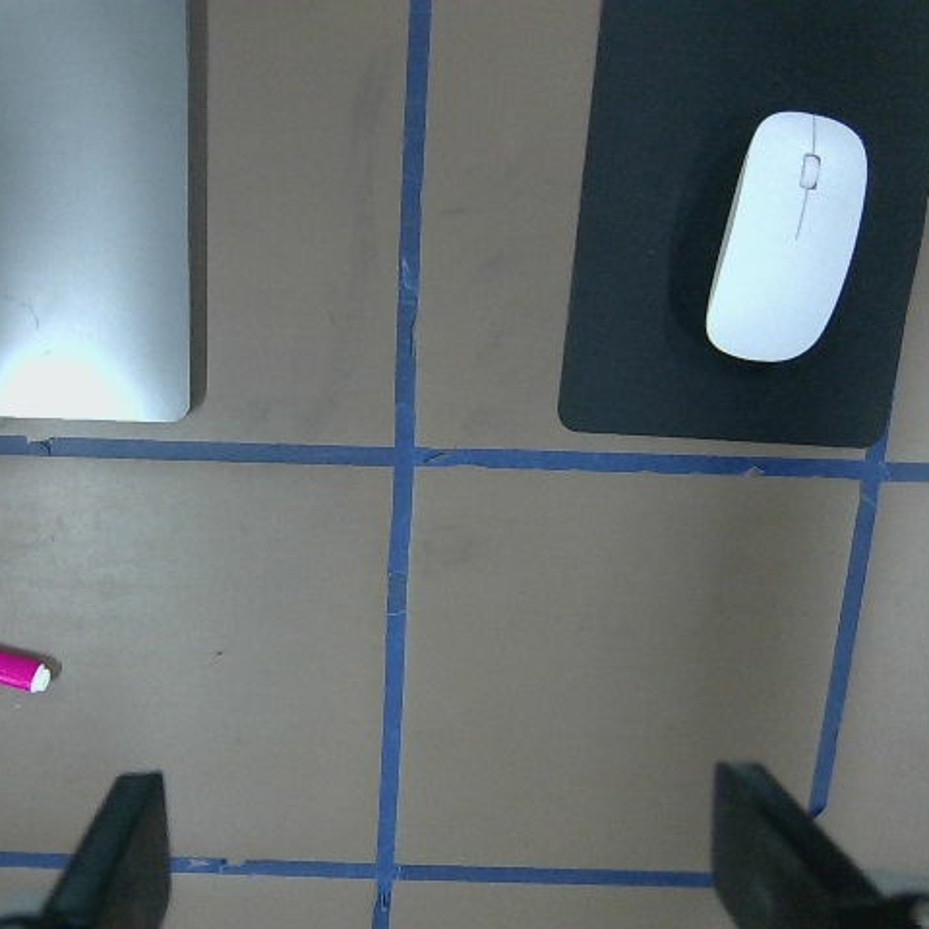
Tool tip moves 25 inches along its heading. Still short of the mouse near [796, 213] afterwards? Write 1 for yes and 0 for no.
0
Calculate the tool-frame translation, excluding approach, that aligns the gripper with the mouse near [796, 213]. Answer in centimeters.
18.1 centimeters to the right / 14.9 centimeters up.
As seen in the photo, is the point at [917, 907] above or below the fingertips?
Below.
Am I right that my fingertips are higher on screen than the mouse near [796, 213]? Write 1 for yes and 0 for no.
0.
